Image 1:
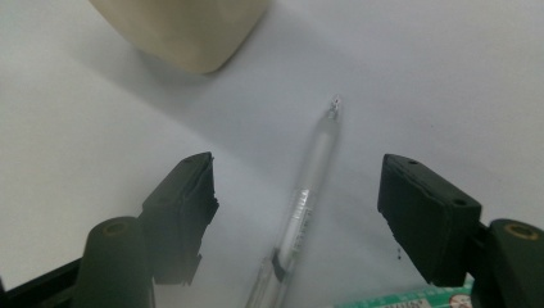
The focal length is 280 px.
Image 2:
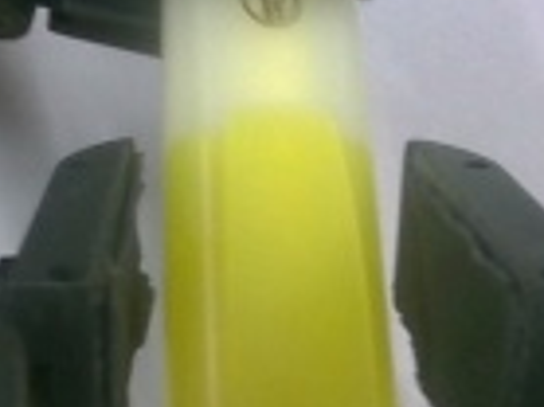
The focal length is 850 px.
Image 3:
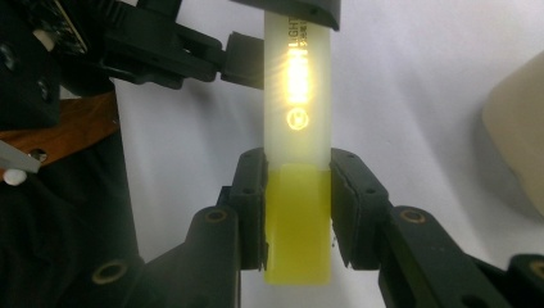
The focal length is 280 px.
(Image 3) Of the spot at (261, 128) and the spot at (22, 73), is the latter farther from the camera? No
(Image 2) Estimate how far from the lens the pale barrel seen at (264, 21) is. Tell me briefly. The camera is 8.4 centimetres from the pale barrel seen at (264, 21).
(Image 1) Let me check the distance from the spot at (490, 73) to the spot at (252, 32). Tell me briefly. They're about 13.5 centimetres apart.
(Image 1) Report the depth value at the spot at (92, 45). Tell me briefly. 18.9 centimetres, roughly.
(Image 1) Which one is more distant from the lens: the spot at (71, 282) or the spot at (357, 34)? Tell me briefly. Looks like the spot at (357, 34).
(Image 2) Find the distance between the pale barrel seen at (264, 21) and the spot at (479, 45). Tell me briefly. roughly 9.7 centimetres
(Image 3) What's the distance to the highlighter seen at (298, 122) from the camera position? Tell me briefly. Maybe 8.3 centimetres.
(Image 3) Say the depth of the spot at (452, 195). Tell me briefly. 14.9 centimetres or so.
